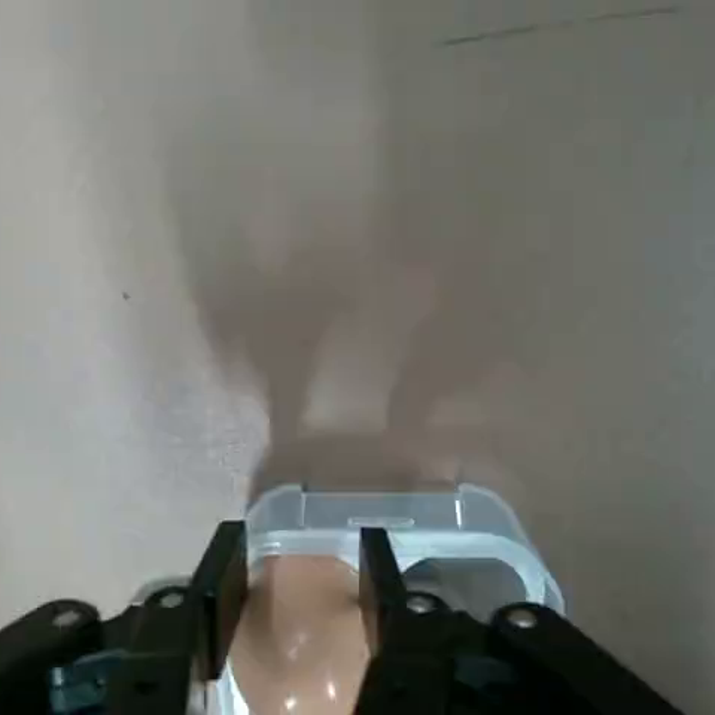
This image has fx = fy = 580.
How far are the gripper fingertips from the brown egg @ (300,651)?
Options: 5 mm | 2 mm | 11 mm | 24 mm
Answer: 24 mm
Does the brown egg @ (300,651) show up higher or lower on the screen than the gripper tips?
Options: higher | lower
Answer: lower
